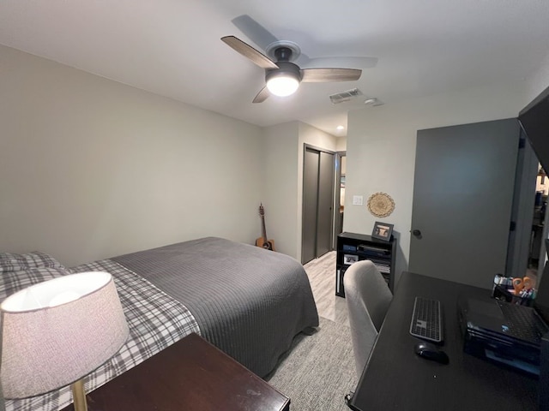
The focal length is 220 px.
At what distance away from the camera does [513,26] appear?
135cm

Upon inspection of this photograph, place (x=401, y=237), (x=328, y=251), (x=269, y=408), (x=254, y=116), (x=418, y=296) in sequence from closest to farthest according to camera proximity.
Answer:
(x=269, y=408)
(x=418, y=296)
(x=401, y=237)
(x=254, y=116)
(x=328, y=251)

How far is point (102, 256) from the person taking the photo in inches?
86.1

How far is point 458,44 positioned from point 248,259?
7.62ft

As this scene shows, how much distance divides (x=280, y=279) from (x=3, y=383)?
1.48 meters

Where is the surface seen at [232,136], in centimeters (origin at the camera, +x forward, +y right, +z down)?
(333, -65, -106)

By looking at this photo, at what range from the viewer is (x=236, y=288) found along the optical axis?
4.97 ft

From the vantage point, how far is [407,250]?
264 cm

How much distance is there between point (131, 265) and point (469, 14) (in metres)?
2.95

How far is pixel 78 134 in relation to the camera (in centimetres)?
197

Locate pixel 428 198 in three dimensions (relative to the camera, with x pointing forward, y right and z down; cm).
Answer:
(236, 167, -8)

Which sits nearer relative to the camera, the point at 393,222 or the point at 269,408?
the point at 269,408

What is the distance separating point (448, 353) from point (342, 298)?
6.42 ft

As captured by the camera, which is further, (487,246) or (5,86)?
(487,246)

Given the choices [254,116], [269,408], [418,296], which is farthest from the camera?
[254,116]

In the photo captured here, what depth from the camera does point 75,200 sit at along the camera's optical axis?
1.99 meters

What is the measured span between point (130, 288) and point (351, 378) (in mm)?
1696

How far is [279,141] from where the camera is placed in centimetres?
365

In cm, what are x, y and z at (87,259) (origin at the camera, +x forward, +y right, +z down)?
(210, -181, 53)

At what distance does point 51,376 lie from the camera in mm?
450

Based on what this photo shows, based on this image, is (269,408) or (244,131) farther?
(244,131)

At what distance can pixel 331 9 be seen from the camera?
49.1 inches

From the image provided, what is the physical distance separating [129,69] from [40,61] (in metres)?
0.63
